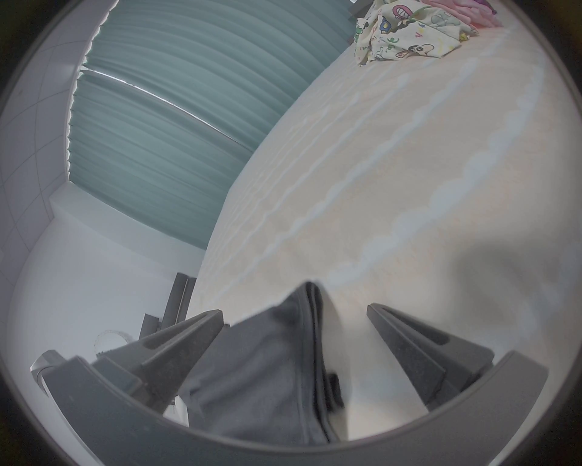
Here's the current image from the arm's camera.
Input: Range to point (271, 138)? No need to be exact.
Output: I'd estimate 28 in.
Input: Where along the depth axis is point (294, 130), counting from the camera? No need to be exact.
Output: Approximately 15 in.
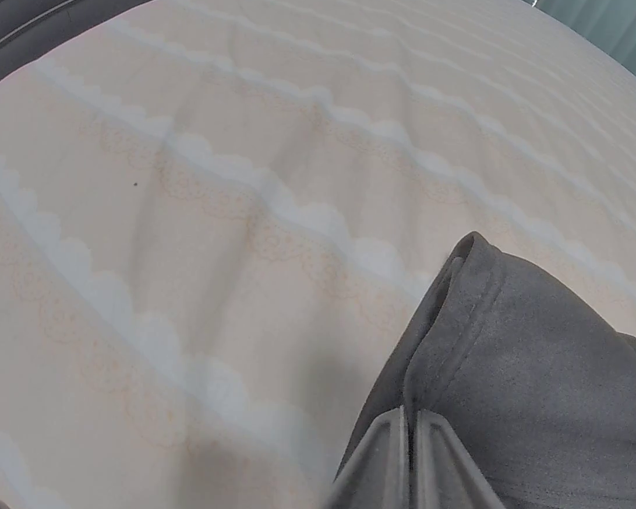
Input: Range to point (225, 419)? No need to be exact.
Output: I'd estimate 4 in.
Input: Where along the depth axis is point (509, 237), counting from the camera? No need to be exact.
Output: Approximately 5 in.
